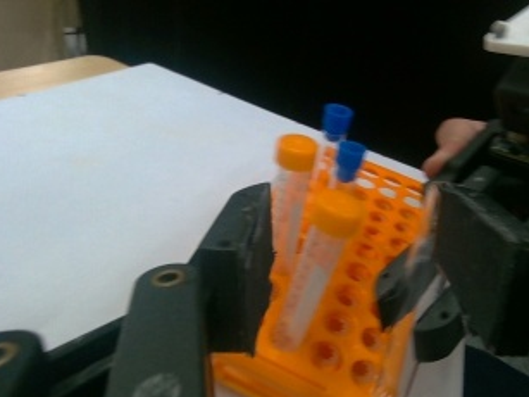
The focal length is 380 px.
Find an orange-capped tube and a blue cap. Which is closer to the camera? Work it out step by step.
Orange-capped tube: at (338, 211), depth: about 14.6 cm
Blue cap: at (336, 114), depth: about 22.9 cm
Compare the depths: 14.6 < 22.9
Closer: orange-capped tube
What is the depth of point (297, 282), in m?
0.170
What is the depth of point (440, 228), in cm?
10.0
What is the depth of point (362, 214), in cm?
15.2
